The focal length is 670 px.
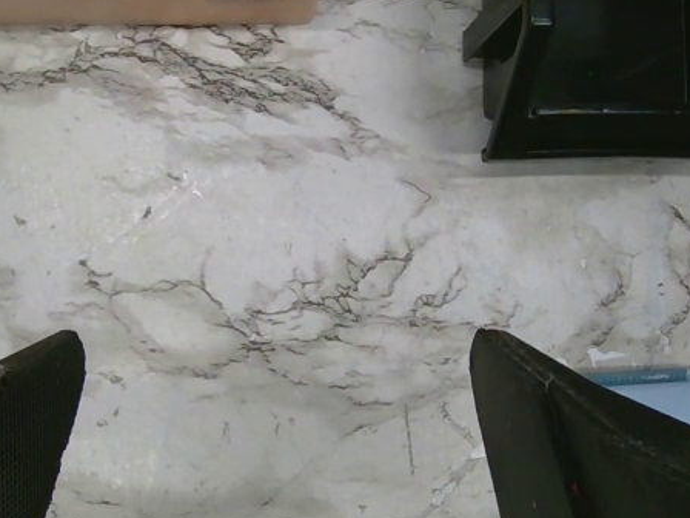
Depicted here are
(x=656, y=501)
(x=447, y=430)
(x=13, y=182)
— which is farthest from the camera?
(x=447, y=430)

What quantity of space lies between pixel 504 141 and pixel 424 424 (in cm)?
13.1

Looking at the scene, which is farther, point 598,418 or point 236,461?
point 236,461

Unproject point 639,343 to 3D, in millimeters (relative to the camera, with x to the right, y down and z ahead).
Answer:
(139, 40, 322)

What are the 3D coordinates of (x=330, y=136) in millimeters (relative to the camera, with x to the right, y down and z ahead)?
(-7, -56, 304)

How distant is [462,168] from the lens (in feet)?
1.023

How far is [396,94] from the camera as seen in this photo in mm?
308

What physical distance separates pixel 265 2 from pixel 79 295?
0.150 m

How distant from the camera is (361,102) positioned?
306 mm

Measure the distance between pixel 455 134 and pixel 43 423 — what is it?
0.235 meters

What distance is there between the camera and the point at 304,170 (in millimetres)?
302

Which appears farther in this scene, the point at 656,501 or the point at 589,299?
the point at 589,299

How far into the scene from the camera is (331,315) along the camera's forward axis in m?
0.303

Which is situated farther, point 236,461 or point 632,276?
point 632,276

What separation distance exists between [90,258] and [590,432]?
0.810 feet

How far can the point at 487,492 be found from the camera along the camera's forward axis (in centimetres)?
31.1

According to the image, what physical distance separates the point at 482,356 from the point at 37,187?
22.4 centimetres

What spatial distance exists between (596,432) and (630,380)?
24.9cm

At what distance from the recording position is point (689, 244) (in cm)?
32.6

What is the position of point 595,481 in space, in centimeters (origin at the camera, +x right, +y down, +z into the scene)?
(3.3, 3.0, 9.0)

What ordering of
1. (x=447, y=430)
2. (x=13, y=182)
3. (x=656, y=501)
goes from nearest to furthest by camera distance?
(x=656, y=501) < (x=13, y=182) < (x=447, y=430)

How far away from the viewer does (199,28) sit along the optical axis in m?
0.297

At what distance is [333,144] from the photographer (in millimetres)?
304
